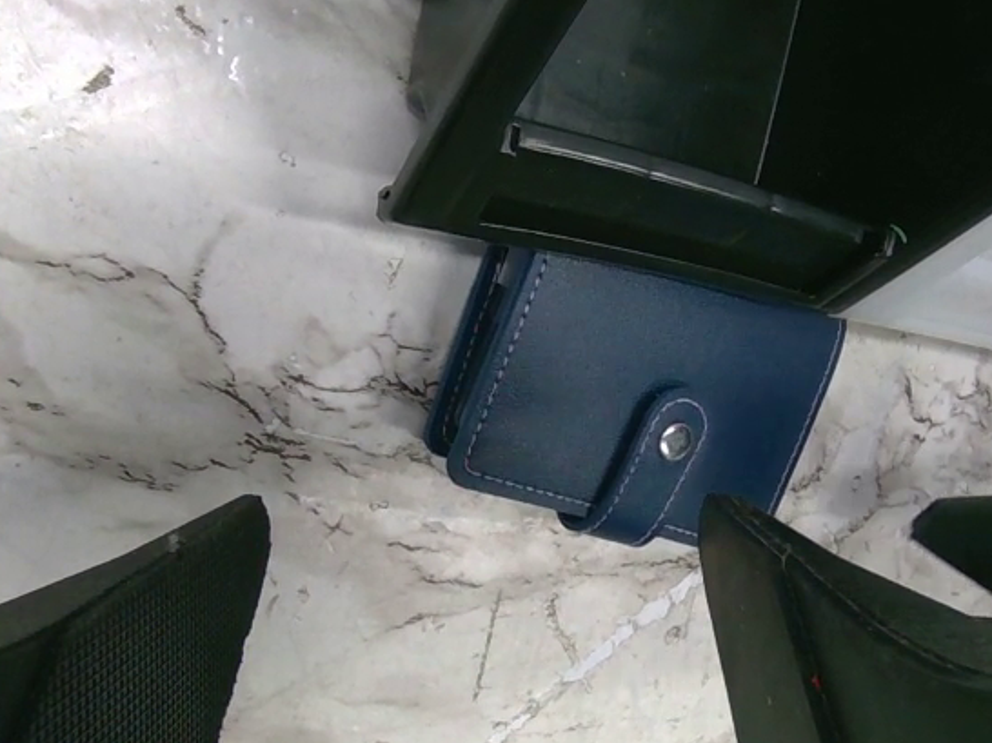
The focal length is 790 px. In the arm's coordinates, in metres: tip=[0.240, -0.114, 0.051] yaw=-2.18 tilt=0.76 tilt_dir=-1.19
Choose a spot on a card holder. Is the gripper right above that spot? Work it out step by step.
Card holder: at (634, 384)
Going straight down, the gripper lands at: (404, 450)
Offset right in the image ~ 0.049 m
Offset up in the image ~ 0.015 m
Image right, in the arm's axes = (cos(yaw), sin(yaw)) = (cos(-2.18), sin(-2.18)) = (-0.572, -0.820)
Image up, in the arm's axes = (-sin(yaw), cos(yaw)) = (0.820, -0.572)
Move = offset right * image right + offset up * image up = 0.049 * (-0.572, -0.820) + 0.015 * (0.820, -0.572) = (-0.016, -0.049) m
Goal = tip + move = (0.240, -0.114) + (-0.016, -0.049) = (0.224, -0.163) m
Distance to move = sqrt((-0.016)**2 + (-0.049)**2) = 0.052 m
Lined up (within 0.02 m)? 0.052 >= 0.02, so no
